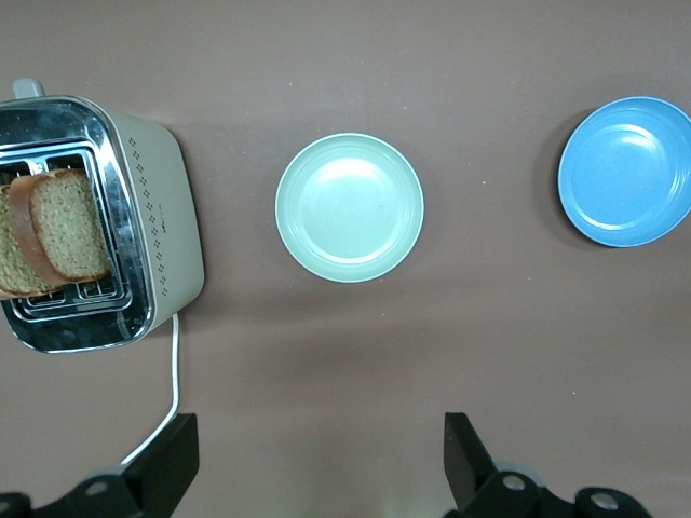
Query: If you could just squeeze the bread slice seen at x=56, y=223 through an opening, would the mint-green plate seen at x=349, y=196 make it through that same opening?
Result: no
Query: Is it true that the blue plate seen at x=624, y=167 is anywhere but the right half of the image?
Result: no
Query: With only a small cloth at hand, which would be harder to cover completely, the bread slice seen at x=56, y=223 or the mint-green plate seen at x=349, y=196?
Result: the mint-green plate
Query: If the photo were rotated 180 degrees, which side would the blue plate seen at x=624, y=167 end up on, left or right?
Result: left
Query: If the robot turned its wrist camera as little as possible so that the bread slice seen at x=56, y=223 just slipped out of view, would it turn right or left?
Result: right
